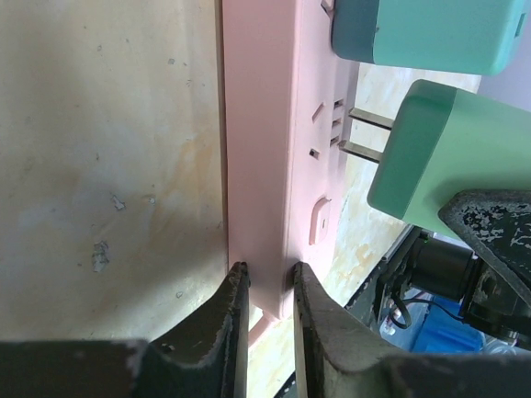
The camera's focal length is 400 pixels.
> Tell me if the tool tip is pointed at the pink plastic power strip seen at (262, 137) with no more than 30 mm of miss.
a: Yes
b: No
b: No
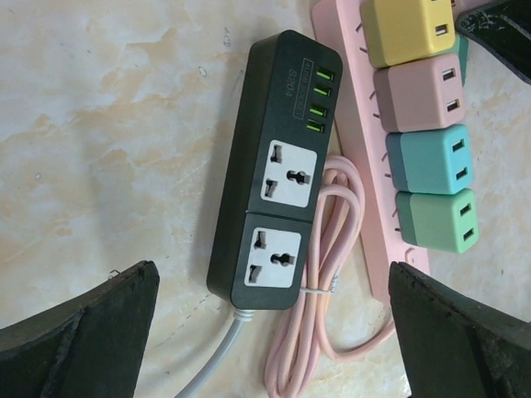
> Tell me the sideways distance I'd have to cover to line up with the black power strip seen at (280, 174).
Right: 5 mm.
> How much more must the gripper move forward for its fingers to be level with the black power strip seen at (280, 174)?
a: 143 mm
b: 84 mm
b: 84 mm
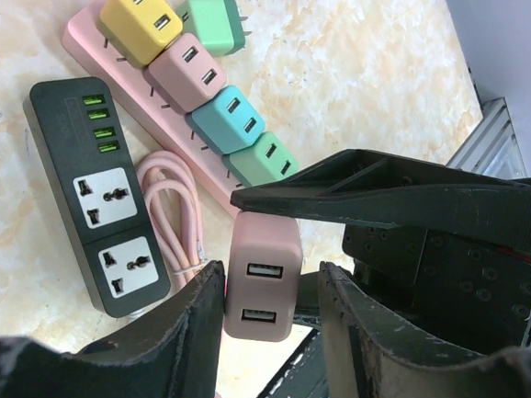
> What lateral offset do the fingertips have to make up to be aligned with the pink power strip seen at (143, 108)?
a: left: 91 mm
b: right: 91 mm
a: left: 91 mm
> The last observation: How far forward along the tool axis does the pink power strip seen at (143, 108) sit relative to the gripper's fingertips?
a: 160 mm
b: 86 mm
a: 160 mm
